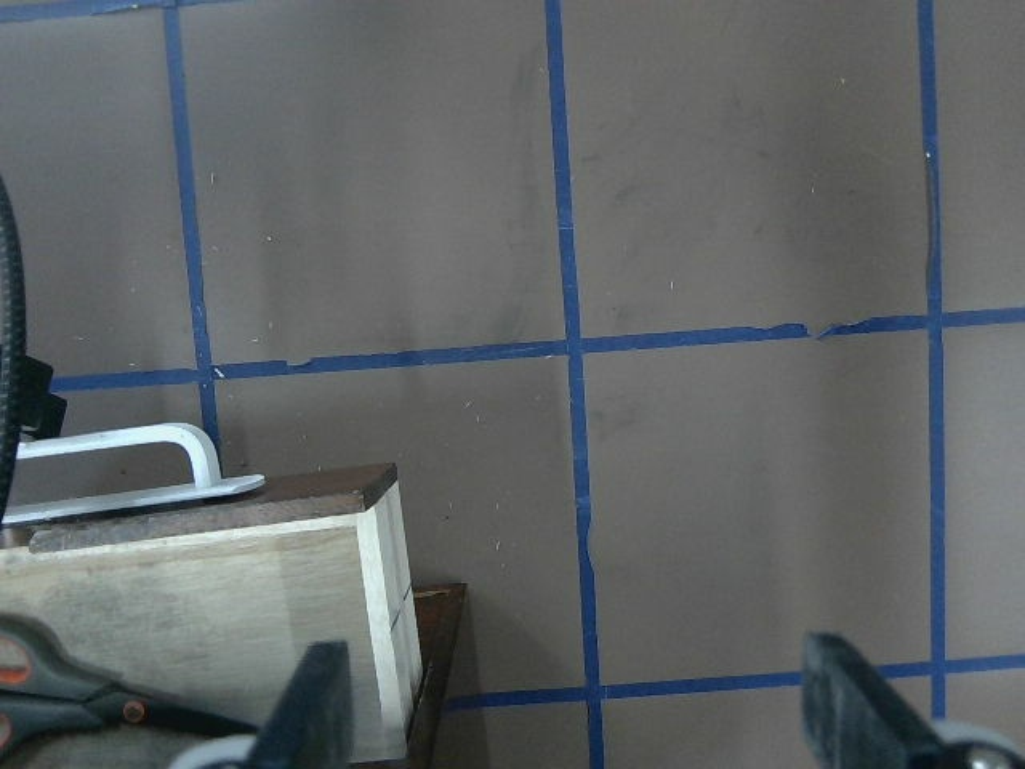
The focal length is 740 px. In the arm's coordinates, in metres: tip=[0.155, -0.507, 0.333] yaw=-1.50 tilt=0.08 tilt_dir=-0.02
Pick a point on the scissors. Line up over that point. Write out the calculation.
Scissors: at (48, 696)
Spot straight below the gripper: (535, 460)
Offset right in the image ~ -0.217 m
Offset up in the image ~ -0.075 m
Image right, in the arm's axes = (cos(yaw), sin(yaw)) = (cos(-1.50), sin(-1.50)) = (0.071, -0.997)
Image up, in the arm's axes = (-sin(yaw), cos(yaw)) = (0.997, 0.071)
Move = offset right * image right + offset up * image up = -0.217 * (0.071, -0.997) + (-0.075) * (0.997, 0.071) = (-0.090, 0.211) m
New position = tip + move = (0.155, -0.507) + (-0.090, 0.211) = (0.065, -0.296) m
Distance to move = sqrt((-0.090)**2 + 0.211**2) = 0.229 m
Lined up before moving (within 0.02 m)? 0.229 >= 0.02, so no
